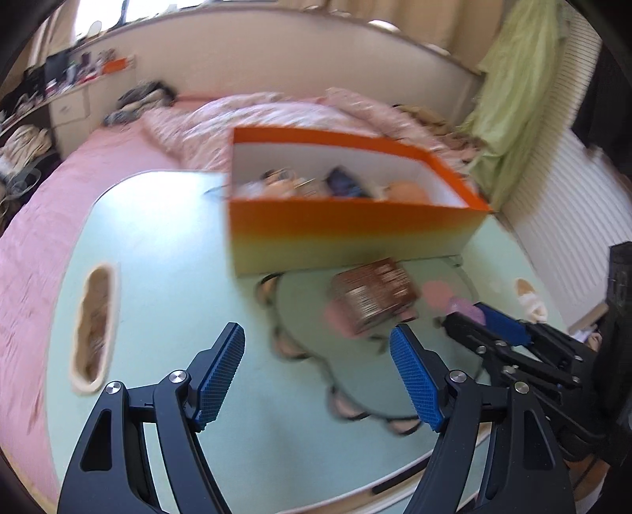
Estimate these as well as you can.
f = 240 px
Could you estimate how far pixel (307, 290) is from the camera (cm)?
=> Approximately 17.5cm
Which is closest to the camera between pixel (143, 261) and pixel (301, 389)?
=> Pixel (301, 389)
Is pixel (231, 253) out past 40cm from the camera? Answer yes or no.
=> No
What's the depth to pixel (459, 294) (cm)?
=> Approximately 20.5cm
How much distance separates the camera from pixel (417, 242) (cm)?
=> Approximately 19.7cm
In this picture, how far from the camera is pixel (258, 411) (cm)?
=> Approximately 11.5cm
